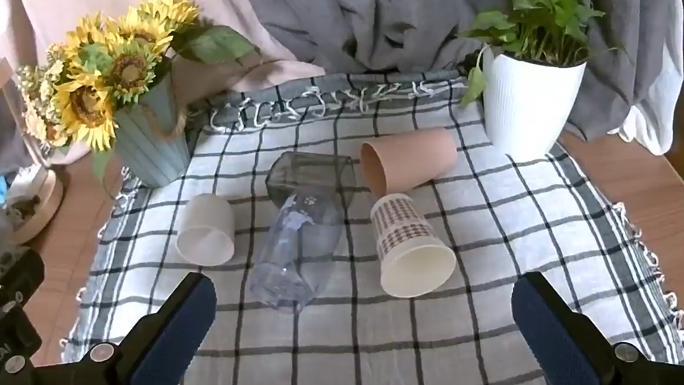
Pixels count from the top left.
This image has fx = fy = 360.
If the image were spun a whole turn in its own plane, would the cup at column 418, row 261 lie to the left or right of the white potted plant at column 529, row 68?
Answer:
Left
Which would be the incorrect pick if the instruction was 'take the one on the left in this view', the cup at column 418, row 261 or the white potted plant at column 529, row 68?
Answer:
The white potted plant
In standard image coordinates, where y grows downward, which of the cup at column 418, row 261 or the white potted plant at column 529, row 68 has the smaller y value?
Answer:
The white potted plant
